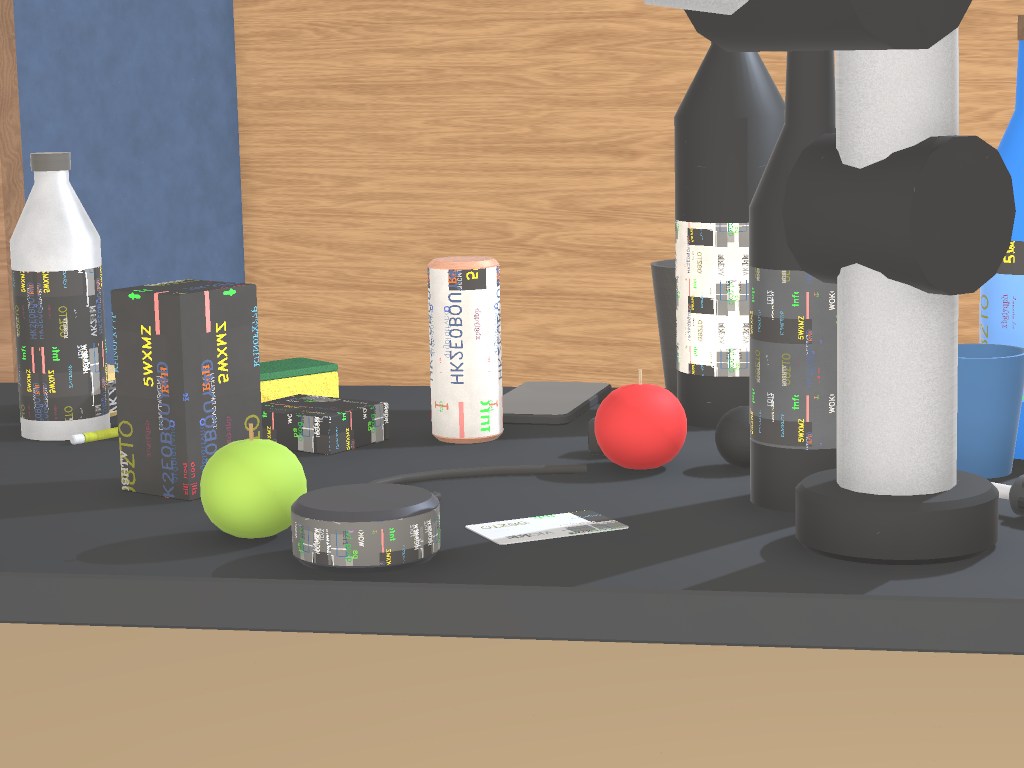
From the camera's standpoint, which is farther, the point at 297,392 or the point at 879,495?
the point at 297,392

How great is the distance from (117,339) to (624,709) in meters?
1.695

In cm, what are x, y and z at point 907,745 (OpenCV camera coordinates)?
(52.2, 47.7, 278.8)

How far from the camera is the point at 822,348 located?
1285 millimetres

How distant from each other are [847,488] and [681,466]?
0.857 feet

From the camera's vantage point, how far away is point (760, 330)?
4.276 ft

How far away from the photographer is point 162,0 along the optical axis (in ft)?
16.110

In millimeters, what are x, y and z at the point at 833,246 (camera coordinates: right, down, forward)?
(179, -77, 1178)

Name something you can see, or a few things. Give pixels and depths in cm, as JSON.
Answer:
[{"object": "bottle", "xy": [58, 309], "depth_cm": 158.9}, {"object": "box", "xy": [183, 380], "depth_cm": 136.3}]

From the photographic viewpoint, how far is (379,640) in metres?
3.338

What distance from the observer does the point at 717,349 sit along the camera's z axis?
157.9cm

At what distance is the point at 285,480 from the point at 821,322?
1.106ft

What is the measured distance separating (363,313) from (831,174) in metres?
3.944

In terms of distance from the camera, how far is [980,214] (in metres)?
1.162

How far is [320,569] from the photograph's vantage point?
3.894 feet

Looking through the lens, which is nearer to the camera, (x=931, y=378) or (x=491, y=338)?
(x=931, y=378)

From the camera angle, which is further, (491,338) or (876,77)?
(491,338)

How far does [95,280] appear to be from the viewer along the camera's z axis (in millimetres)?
1607
